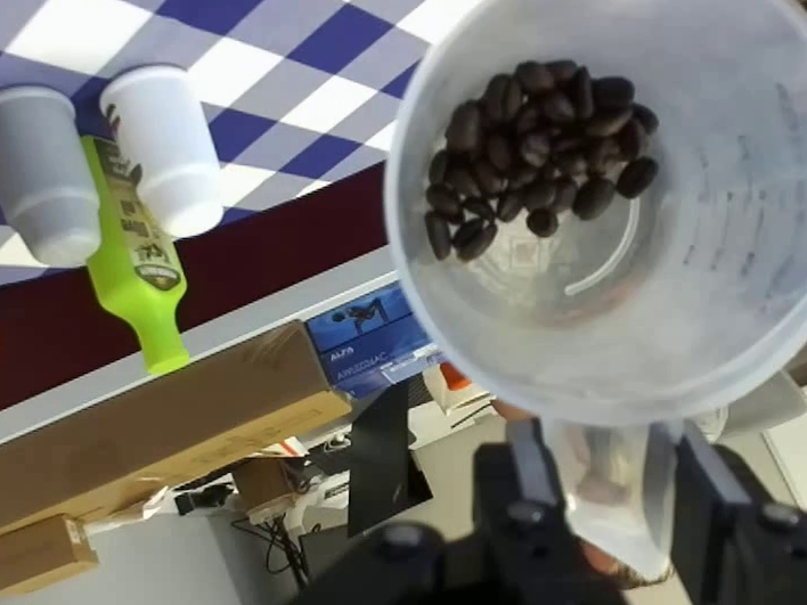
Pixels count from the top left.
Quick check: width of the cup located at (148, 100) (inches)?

1.3 inches

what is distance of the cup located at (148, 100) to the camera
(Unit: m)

0.356 metres

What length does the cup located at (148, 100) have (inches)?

2.8 inches

